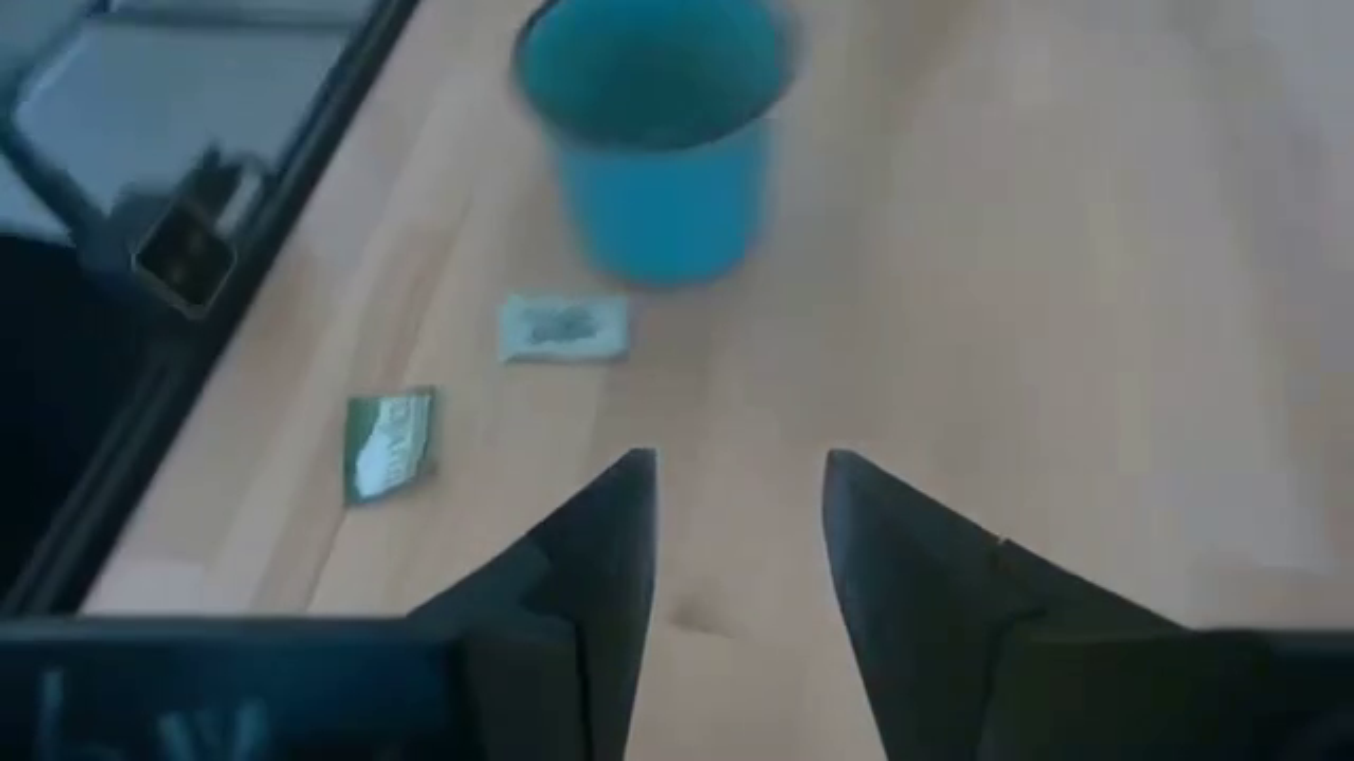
Q1. With scissors working up from the picture's bottom, which of the small light-green packet at x=388, y=430 or the teal mug do they reach first?
A1. the small light-green packet

Q2. Poking the small light-green packet at x=388, y=430 so it drifts away from the teal mug: right or left side, as the camera sees it?
A2. right

Q3. From the point of view of a person staring straight into this camera, is the small light-green packet at x=388, y=430 toward their right or left?
A3. right

Q4. If you swept your eyes up from the bottom edge of the picture, which of the teal mug or the small light-green packet at x=388, y=430 would you come to first?
A4. the small light-green packet

